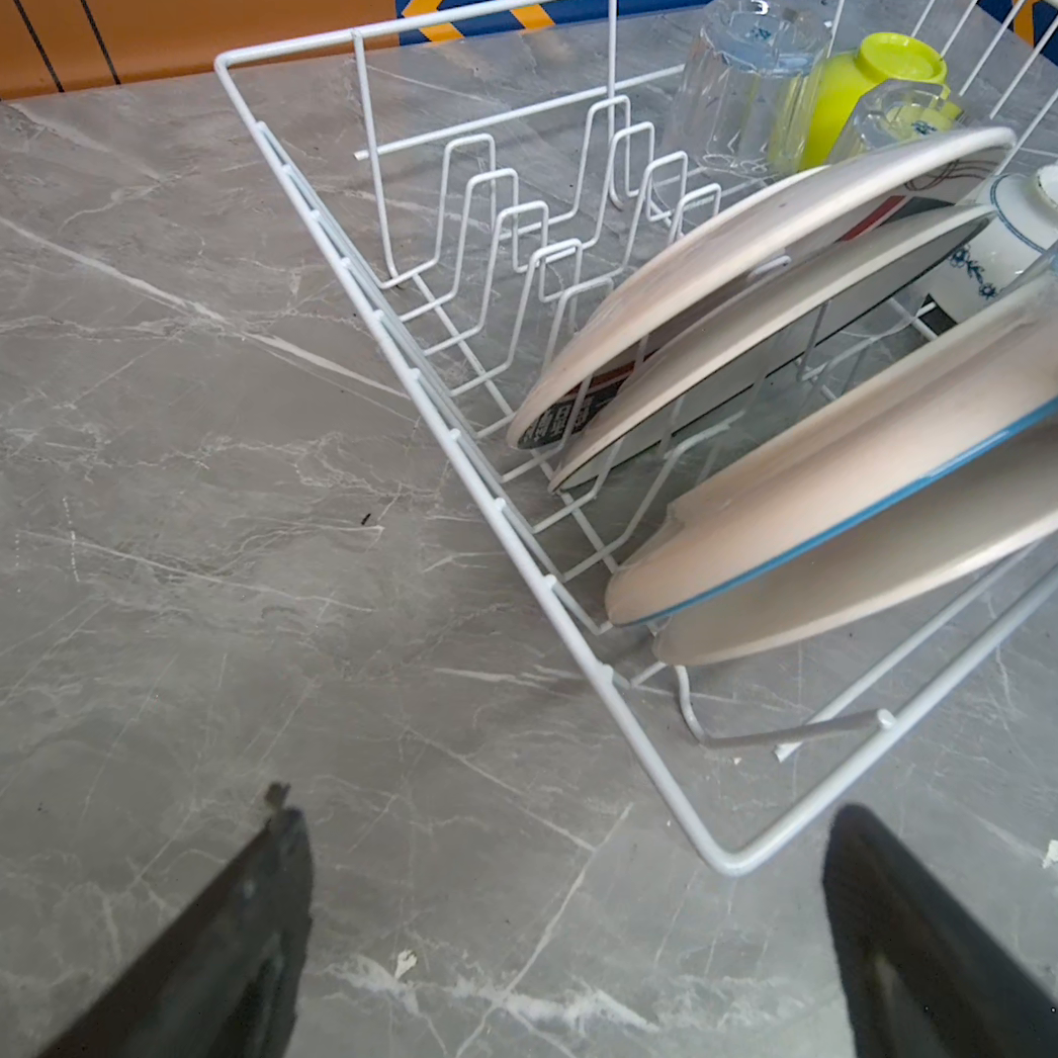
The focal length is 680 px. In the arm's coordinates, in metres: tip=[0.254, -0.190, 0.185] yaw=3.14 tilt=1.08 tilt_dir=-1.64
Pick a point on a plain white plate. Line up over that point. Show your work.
Plain white plate: at (941, 537)
Where the gripper would land: (508, 920)
Gap right in the picture ≈ 0.086 m
Gap up in the picture ≈ 0.059 m
Picture right, in the arm's axes = (cos(yaw), sin(yaw)) = (cos(3.14), sin(3.14)) = (-1.000, 0.002)
Picture up, in the arm's axes = (-sin(yaw), cos(yaw)) = (-0.002, -1.000)
Move = gap right × picture right + gap up × picture up = 0.086 × (-1.000, 0.002) + 0.059 × (-0.002, -1.000) = (-0.086, -0.059) m
New position = tip + move = (0.254, -0.190) + (-0.086, -0.059) = (0.168, -0.249) m
Length of the move = √((-0.086)² + (-0.059)²) = 0.104 m
Lined up before the move (within 0.02 m)? 0.104 ≥ 0.02, so no
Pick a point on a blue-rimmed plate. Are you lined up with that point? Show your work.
Blue-rimmed plate: at (888, 441)
Where the gripper would land: (508, 920)
Gap right in the picture ≈ 0.072 m
Gap up in the picture ≈ 0.075 m
Picture right, in the arm's axes = (cos(yaw), sin(yaw)) = (cos(3.14), sin(3.14)) = (-1.000, 0.002)
Picture up, in the arm's axes = (-sin(yaw), cos(yaw)) = (-0.002, -1.000)
Move = gap right × picture right + gap up × picture up = 0.072 × (-1.000, 0.002) + 0.075 × (-0.002, -1.000) = (-0.072, -0.075) m
New position = tip + move = (0.254, -0.190) + (-0.072, -0.075) = (0.182, -0.265) m
Length of the move = √((-0.072)² + (-0.075)²) = 0.104 m
Lined up (within 0.02 m)? 0.104 ≥ 0.02, so no
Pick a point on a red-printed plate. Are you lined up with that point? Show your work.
Red-printed plate: at (764, 231)
Where the gripper would land: (508, 920)
Gap right in the picture ≈ 0.059 m
Gap up in the picture ≈ 0.146 m
Picture right, in the arm's axes = (cos(yaw), sin(yaw)) = (cos(3.14), sin(3.14)) = (-1.000, 0.002)
Picture up, in the arm's axes = (-sin(yaw), cos(yaw)) = (-0.002, -1.000)
Move = gap right × picture right + gap up × picture up = 0.059 × (-1.000, 0.002) + 0.146 × (-0.002, -1.000) = (-0.059, -0.146) m
New position = tip + move = (0.254, -0.190) + (-0.059, -0.146) = (0.195, -0.336) m
Length of the move = √((-0.059)² + (-0.146)²) = 0.157 m
Lined up (within 0.02 m)? 0.157 ≥ 0.02, so no
